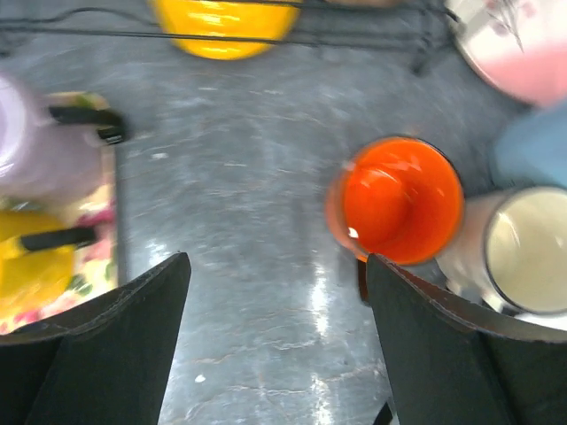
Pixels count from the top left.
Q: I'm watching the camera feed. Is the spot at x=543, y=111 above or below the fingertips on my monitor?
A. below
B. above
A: B
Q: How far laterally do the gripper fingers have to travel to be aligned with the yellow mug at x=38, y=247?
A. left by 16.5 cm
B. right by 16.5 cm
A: A
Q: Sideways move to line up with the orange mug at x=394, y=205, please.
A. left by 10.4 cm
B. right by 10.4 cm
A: B
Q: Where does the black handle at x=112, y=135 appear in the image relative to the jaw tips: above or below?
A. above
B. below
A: A
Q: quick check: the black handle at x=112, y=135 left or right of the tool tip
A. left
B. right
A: A
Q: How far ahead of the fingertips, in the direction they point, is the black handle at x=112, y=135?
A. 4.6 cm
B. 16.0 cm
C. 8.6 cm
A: B
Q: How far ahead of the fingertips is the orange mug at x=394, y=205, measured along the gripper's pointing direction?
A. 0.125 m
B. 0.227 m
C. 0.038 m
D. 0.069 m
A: A
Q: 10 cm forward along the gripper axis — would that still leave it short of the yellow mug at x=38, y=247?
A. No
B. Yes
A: A
